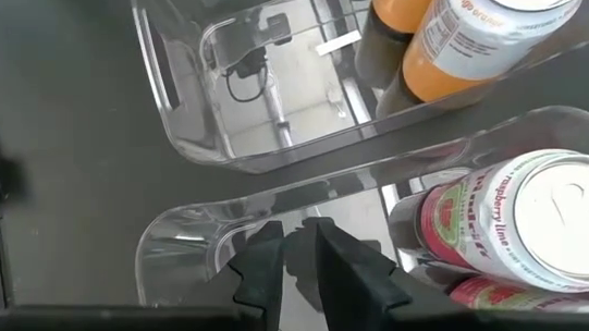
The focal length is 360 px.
Input: Should the hand be moved left or right to match up with the pink-sided can at pixel (515, 223)?
Output: right
Input: How far must the end effector move forward until its tips are level with the pink-sided can at pixel (515, 223) (cm)?
Output: 3.9 cm
